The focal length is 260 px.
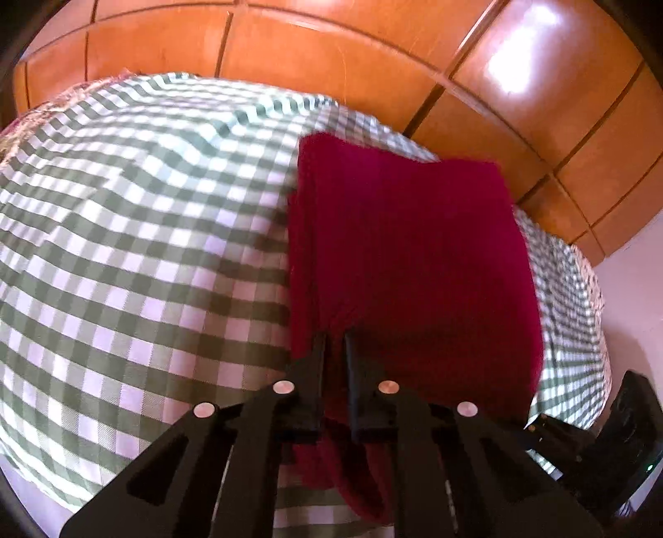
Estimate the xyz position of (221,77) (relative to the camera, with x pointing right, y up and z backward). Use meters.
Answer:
(-0.211, 0.392, -0.346)

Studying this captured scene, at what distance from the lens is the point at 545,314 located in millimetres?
323

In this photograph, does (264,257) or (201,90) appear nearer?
(264,257)

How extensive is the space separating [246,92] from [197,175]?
0.737 feet

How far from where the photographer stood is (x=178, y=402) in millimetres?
111

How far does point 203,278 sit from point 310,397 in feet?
0.385

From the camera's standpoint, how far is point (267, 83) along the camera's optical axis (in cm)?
36.9

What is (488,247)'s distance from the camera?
0.579 feet

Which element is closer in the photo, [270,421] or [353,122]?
[270,421]

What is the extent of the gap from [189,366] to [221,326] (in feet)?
0.106

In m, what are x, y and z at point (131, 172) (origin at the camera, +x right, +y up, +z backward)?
(-0.166, 0.088, -0.151)

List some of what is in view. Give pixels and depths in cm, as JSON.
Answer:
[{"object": "green-and-white checked bed cover", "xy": [137, 248], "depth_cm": 14.4}, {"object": "dark red garment", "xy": [406, 257], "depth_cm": 16.8}]

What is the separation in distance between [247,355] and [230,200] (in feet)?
0.417

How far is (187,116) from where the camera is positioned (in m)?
0.215

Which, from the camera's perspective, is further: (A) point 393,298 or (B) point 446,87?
(B) point 446,87

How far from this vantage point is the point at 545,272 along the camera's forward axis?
0.395m

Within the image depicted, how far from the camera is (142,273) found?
138 millimetres

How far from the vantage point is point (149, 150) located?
16.5 centimetres
